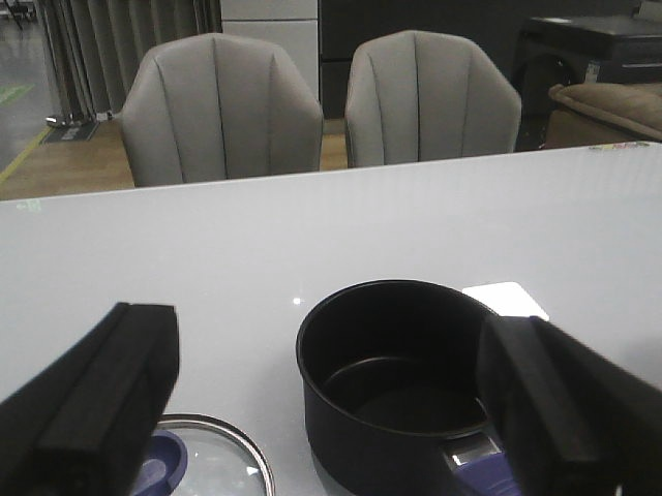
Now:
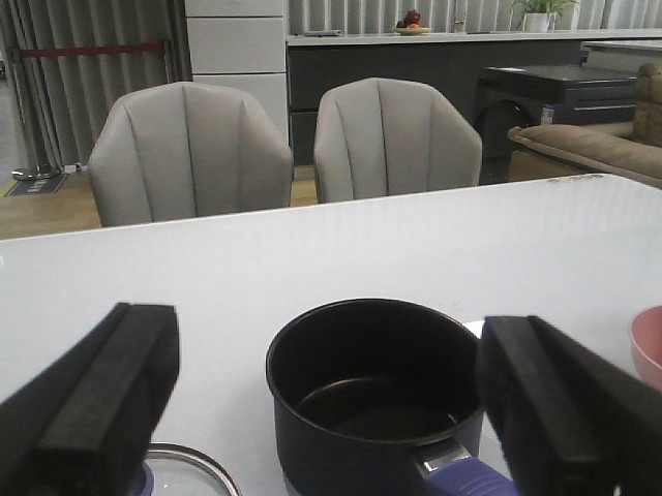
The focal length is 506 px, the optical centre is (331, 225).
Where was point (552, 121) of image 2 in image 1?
[598, 79]
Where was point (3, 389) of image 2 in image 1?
[43, 351]
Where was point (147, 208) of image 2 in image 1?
[178, 166]
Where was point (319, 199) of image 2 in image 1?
[349, 160]
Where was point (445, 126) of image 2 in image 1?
[483, 85]
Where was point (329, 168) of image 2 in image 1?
[360, 128]
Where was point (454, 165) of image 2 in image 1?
[490, 127]
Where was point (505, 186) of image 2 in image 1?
[544, 153]
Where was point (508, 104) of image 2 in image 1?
[551, 59]
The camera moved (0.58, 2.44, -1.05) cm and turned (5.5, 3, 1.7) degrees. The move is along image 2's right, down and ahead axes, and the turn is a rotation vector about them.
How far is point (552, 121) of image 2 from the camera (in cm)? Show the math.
In image 1: (598, 79)
Lens distortion: small
With the camera's turn undone = (598, 79) rotated by (-5.5, -3, -1.7) degrees = (556, 126)
Disparity in y = 126 - 121 = 5 px, too small to triangulate
Depth ~ 199.1 cm
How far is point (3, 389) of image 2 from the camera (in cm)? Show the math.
In image 1: (43, 351)
Lens distortion: small
With the camera's turn undone = (43, 351) rotated by (-5.5, -3, -1.7) degrees = (2, 419)
Disparity in y = 419 - 389 = 30 px
Pixels from centre = 419 - 225 = 194 px
Depth = (focal length * move down - pixels from centre * move ahead) / disparity = (506 * 2.44 - 194 * (-1.05)) / 30 = (1234.64 - (-203.7)) / 30 = 1438.34 / 30 = 47.9 cm
